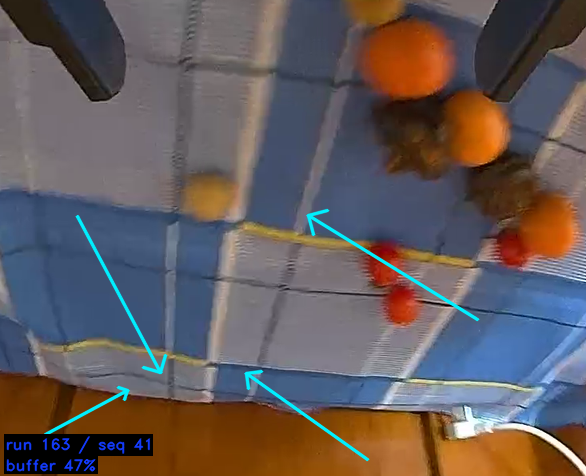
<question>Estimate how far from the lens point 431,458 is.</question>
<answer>48.4 cm</answer>
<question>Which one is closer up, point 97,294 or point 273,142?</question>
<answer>point 273,142</answer>
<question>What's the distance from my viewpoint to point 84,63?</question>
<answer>9.0 cm</answer>
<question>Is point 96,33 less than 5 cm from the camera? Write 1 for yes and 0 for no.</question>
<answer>0</answer>
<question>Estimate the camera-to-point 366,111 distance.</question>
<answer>25.3 cm</answer>
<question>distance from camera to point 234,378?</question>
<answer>42.7 cm</answer>
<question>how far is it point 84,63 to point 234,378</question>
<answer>37.4 cm</answer>
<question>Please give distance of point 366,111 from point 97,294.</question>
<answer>23.9 cm</answer>
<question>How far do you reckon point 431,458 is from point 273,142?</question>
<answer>39.8 cm</answer>
